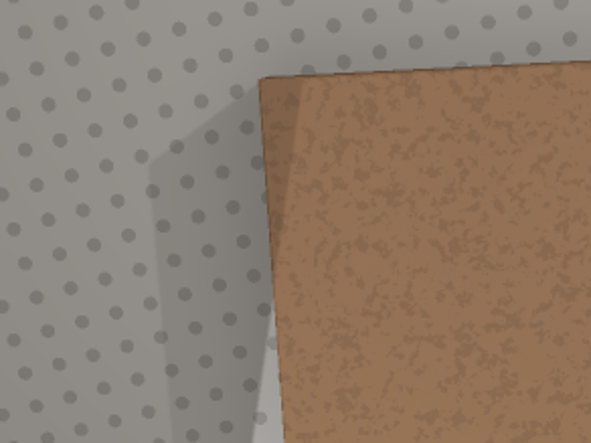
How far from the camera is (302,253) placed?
14.97 inches

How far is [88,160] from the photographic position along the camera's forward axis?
1.342ft

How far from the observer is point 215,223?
40.8cm

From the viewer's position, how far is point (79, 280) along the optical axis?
1.372 feet

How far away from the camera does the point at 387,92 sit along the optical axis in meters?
0.37

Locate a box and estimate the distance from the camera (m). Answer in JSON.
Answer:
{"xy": [545, 306], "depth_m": 0.374}

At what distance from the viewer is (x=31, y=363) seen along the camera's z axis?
42.7 centimetres

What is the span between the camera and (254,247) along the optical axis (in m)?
0.41

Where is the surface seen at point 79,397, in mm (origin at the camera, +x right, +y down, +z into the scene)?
(-87, 72, 427)

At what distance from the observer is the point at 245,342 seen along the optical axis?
416 millimetres

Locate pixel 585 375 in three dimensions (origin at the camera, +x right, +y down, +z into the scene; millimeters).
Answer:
(110, 58, 377)
